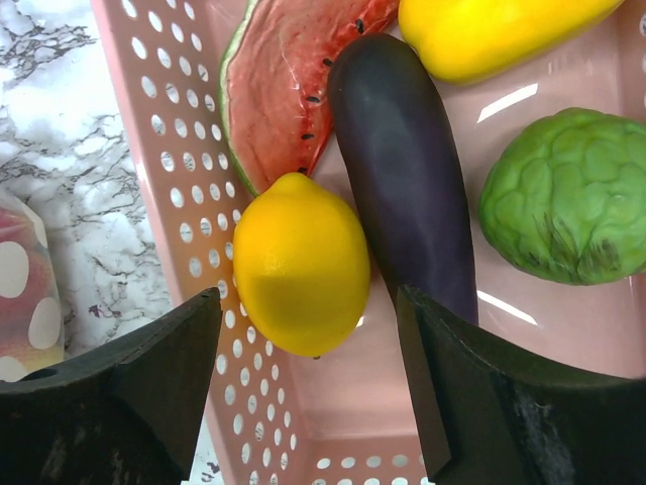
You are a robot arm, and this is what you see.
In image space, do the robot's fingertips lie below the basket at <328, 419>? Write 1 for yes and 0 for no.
0.
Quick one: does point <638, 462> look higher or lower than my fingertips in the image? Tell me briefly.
In the image, point <638, 462> appears lower than the fingertips.
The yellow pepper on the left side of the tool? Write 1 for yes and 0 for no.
0
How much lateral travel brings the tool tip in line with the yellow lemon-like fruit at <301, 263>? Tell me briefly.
From here, 0.2in to the left.
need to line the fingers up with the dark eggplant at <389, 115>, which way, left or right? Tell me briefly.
Right, no doubt.
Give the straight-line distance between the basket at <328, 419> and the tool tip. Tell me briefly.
Approximately 5.2in.
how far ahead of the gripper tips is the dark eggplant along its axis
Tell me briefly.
Close to 2.5in.
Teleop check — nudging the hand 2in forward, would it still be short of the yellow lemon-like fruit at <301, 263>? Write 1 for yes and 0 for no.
0
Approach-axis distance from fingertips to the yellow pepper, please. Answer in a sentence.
That'd be 2.9in.
